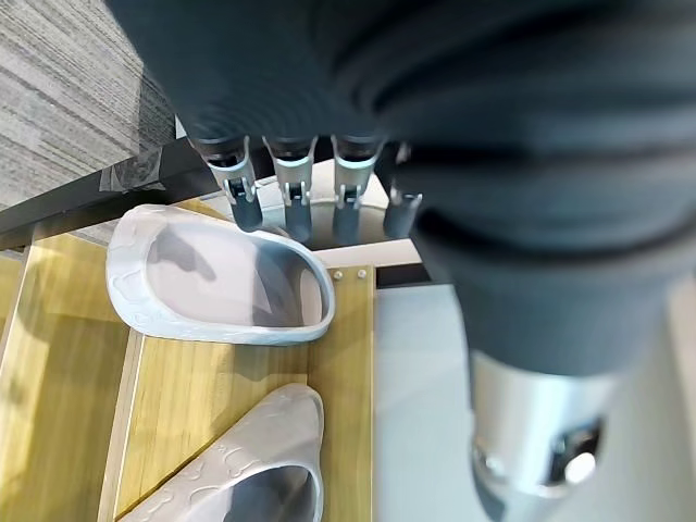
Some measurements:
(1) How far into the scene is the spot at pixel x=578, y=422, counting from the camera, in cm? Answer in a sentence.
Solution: The estimated depth of the spot at pixel x=578, y=422 from the camera is 6.5 cm.
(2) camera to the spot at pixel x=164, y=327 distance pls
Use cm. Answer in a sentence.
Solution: Measured from the camera, the spot at pixel x=164, y=327 is 20.0 cm away.
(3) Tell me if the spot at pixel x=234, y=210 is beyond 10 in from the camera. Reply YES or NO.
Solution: NO
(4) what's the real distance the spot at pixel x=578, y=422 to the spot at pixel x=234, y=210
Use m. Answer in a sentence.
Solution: The straight-line distance between the spot at pixel x=578, y=422 and the spot at pixel x=234, y=210 is 0.149 m.
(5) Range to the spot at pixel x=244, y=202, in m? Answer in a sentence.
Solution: In camera coordinates, the spot at pixel x=244, y=202 has a depth of 0.154 m.
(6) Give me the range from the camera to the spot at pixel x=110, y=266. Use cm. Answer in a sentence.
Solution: Seen from the camera, the spot at pixel x=110, y=266 lies at a depth of 17.9 cm.
